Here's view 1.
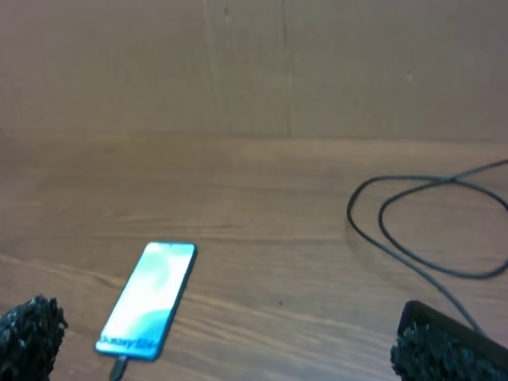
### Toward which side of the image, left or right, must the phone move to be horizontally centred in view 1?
Right

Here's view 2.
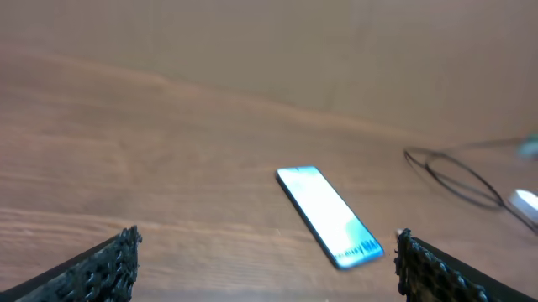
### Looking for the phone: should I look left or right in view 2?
Right

